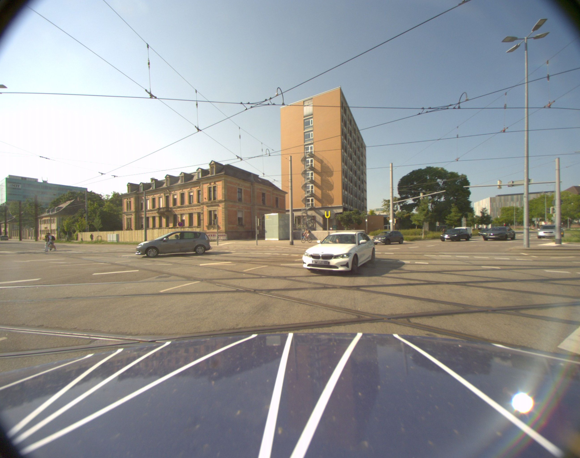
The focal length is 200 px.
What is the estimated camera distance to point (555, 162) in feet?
56.5

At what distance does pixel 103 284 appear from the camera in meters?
6.61

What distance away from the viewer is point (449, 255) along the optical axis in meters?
11.1

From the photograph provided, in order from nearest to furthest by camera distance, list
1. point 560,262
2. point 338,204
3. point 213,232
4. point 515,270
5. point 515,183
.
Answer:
point 515,270, point 560,262, point 515,183, point 213,232, point 338,204

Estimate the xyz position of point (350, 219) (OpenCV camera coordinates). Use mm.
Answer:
(15011, -2960, 51332)

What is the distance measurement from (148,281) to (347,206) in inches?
2228

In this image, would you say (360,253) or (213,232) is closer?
(360,253)

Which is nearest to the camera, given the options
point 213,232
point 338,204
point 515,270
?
point 515,270

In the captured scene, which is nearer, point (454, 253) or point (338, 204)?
point (454, 253)

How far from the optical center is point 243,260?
11.4 m

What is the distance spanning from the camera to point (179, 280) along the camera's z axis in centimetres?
706

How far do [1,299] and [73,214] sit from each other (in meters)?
81.0

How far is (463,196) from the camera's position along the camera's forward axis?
51210 millimetres

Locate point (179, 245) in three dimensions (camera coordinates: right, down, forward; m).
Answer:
(-7.15, 0.93, 13.00)

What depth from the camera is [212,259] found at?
11.7 meters

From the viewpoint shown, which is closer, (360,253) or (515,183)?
(360,253)

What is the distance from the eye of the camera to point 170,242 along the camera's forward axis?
12803mm

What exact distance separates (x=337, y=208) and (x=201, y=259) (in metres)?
45.4

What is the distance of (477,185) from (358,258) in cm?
2257

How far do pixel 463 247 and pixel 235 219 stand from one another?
30594 millimetres

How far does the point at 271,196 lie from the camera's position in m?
44.0

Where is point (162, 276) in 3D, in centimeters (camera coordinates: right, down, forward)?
(-487, 170, 768)

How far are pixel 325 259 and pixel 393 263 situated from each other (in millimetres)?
3659
